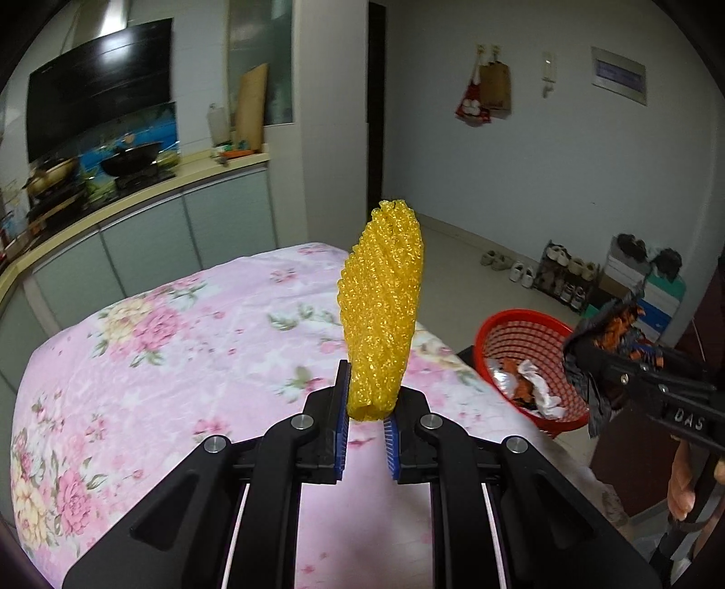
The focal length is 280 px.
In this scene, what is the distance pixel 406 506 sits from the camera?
17.0cm

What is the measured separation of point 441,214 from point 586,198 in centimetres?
120.8

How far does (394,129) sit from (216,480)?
2525 millimetres

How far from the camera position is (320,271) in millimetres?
432

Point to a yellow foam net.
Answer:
(383, 308)

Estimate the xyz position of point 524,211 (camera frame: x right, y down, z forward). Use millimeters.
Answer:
(1132, -619, 1632)

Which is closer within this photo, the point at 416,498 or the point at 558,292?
the point at 416,498

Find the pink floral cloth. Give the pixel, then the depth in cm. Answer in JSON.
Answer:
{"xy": [181, 326], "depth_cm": 31.8}

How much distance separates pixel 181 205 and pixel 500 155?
1896 millimetres

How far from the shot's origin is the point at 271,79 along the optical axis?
798 millimetres

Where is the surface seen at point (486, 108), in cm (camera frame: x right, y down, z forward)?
(82.4, -127.3, 138.8)

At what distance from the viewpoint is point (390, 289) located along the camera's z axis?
9.0cm

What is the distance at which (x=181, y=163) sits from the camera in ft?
3.75

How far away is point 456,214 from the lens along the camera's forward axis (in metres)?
2.08

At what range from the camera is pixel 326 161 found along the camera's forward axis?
37.14 inches

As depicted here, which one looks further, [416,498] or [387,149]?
[387,149]

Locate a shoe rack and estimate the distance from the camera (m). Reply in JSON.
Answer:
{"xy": [567, 277], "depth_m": 1.403}

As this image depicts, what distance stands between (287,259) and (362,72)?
35.40 inches

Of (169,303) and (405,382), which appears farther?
(169,303)

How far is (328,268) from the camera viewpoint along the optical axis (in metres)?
0.44
